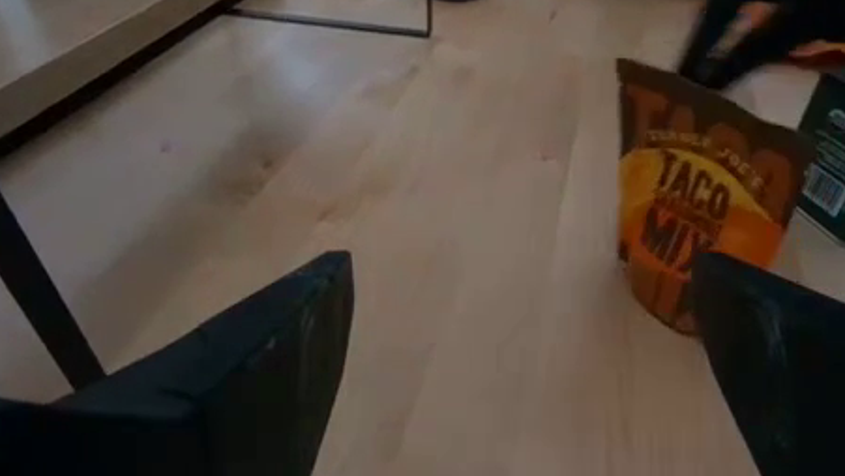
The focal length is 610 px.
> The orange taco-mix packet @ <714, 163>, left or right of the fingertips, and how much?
Something like 8.1 cm right.
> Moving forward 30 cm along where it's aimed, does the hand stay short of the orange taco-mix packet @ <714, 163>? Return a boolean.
false
